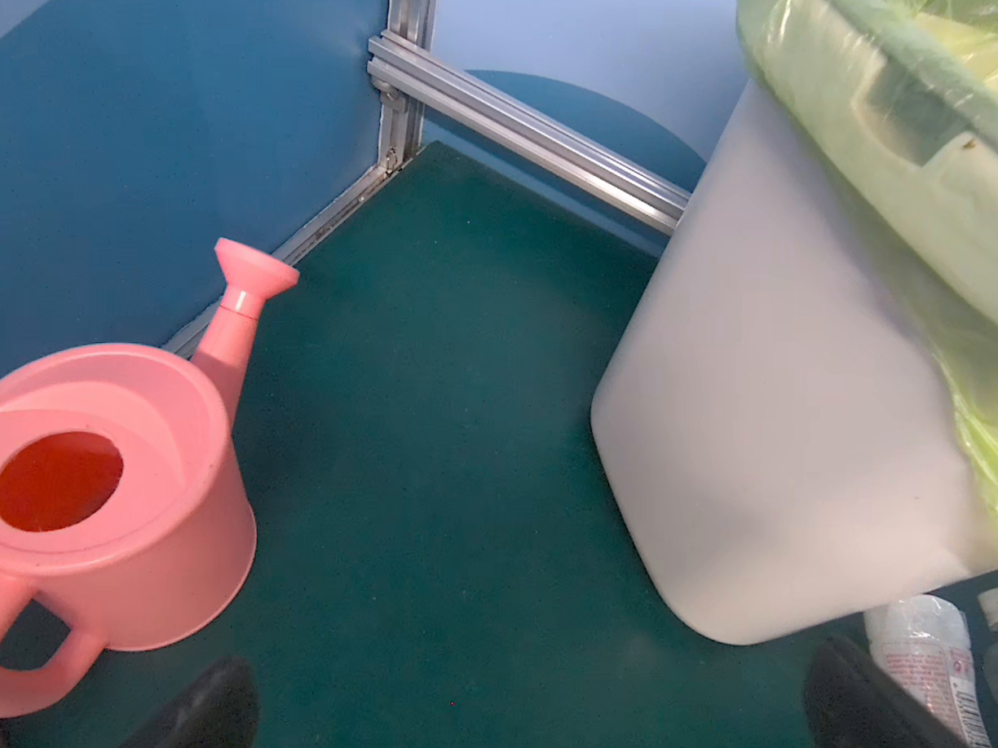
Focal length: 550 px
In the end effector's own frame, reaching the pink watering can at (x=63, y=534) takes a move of 161 millimetres left, 53 millimetres down and 86 millimetres forward.
